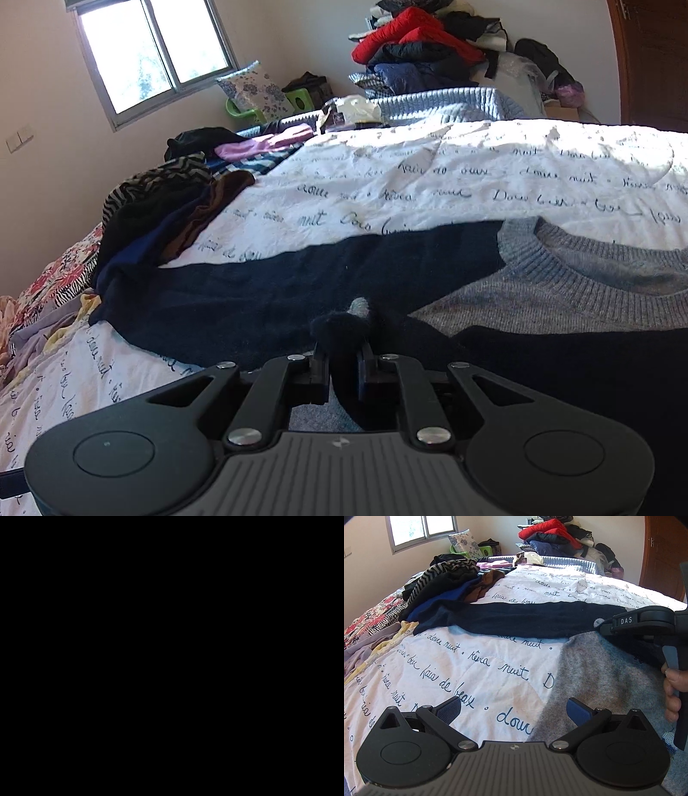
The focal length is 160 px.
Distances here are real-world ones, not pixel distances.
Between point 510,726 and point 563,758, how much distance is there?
0.390 ft

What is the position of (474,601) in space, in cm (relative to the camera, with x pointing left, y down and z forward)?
(10.4, -15.5, 39.6)

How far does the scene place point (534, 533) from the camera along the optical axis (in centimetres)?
138.8

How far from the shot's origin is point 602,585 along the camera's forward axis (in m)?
0.445

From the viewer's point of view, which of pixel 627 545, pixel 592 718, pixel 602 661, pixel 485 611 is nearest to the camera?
pixel 592 718

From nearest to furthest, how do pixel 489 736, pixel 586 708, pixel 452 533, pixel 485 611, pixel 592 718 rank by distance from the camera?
1. pixel 592 718
2. pixel 586 708
3. pixel 489 736
4. pixel 485 611
5. pixel 452 533

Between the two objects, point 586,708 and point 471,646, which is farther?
point 471,646

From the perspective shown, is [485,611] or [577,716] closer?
[577,716]

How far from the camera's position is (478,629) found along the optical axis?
0.294m

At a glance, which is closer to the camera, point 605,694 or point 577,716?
point 577,716

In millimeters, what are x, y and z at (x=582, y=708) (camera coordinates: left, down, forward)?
(-50, 35, 106)

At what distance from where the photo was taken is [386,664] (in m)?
0.263

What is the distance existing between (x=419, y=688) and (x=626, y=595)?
1.983ft

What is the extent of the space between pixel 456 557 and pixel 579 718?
108.9cm

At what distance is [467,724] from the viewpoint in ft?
0.555

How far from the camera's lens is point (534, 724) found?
16.2 centimetres

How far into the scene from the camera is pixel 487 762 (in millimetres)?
49

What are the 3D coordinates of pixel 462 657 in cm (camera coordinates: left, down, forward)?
(8.2, -0.5, 25.1)

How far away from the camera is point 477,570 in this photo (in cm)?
50.2

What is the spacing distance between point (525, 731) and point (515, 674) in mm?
82

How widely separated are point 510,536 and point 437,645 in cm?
265.5

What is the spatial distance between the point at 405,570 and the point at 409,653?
1.853m

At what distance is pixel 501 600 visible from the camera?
0.380 m
